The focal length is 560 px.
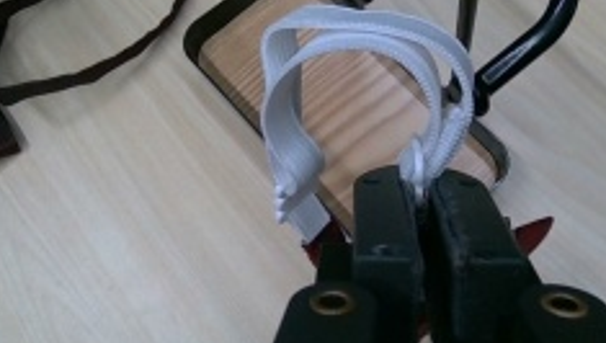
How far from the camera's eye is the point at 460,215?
0.278 feet

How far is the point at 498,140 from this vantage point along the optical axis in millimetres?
311

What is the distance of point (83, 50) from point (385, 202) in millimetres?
359

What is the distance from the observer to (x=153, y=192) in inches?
14.21

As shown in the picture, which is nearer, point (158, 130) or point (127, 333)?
point (127, 333)

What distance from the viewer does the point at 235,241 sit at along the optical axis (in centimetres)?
34.3

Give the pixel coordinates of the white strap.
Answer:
(367, 55)

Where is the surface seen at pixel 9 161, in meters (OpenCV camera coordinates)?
(-0.189, -0.007, 0.383)

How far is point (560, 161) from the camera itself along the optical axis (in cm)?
32.8

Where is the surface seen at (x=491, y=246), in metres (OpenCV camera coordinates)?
(0.026, 0.010, 0.076)

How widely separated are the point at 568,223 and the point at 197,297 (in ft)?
0.731

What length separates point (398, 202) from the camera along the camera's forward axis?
3.61 inches

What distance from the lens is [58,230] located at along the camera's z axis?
0.363m

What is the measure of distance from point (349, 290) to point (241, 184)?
0.933 feet

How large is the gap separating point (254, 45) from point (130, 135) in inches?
3.90

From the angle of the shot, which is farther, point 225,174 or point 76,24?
point 76,24

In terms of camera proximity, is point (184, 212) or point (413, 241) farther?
point (184, 212)

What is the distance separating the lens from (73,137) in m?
0.381
